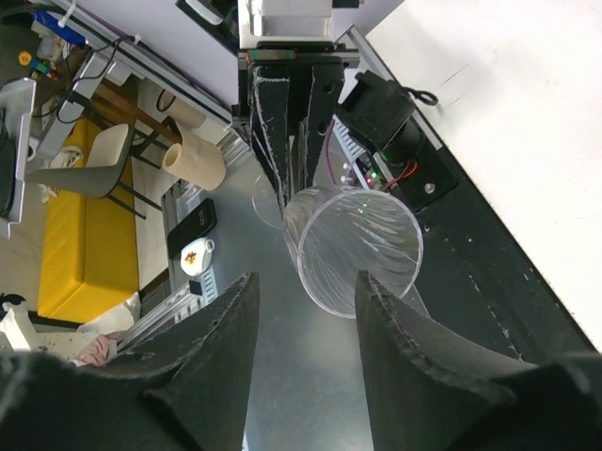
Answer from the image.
range the spot at 588,383 to the spot at 371,93 (metres) = 0.489
the spot at 297,346 depth (metres) = 0.599
distance camera to the spot at 219,116 (metres) = 0.803
far object the spot at 494,241 vs the spot at 588,383 = spot at 494,241
Euclidean distance the spot at 204,338 to the spot at 494,241 (metres) = 0.459
point-to-point distance the spot at 219,116–the spot at 297,346 (metres) = 0.470
foreground pick, the spot at 225,345 vs the spot at 371,93 = spot at 225,345
